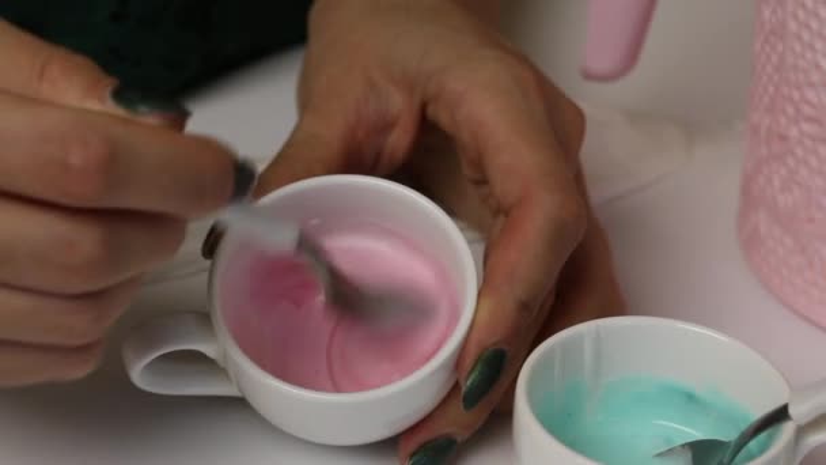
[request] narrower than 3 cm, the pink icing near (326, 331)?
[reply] Nope
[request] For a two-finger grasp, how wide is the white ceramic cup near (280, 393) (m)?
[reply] 0.069 m
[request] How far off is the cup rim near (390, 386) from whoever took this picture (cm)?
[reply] 43.4 cm
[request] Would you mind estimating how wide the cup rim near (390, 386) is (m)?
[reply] 0.068 m
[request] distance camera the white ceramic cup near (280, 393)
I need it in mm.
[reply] 436 mm
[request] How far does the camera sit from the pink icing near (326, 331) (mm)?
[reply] 470 mm
